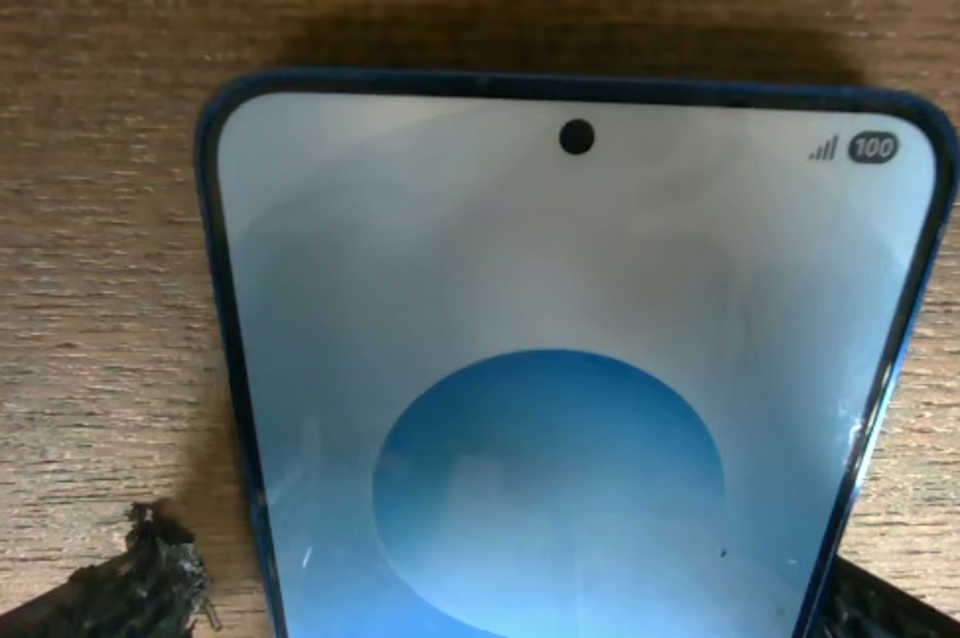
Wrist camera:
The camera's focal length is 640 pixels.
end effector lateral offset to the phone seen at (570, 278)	8mm to the right
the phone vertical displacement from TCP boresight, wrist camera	49mm up
